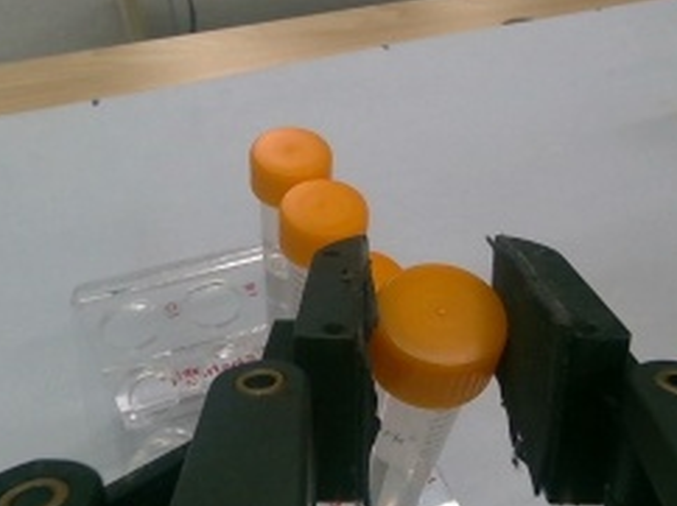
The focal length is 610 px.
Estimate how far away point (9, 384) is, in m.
0.236
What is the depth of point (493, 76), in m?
0.414
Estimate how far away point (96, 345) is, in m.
0.170
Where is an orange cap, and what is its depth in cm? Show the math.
Location: (437, 342)
Edges: (379, 327), (503, 347)
Apparent size = √((503 − 379)² + (347 − 327)²) = 126 px
Physical size ≈ 2.0 cm
Distance from the camera = focal length × physical size / apparent size = 610 × 2.0 / 126 = 9.7 cm
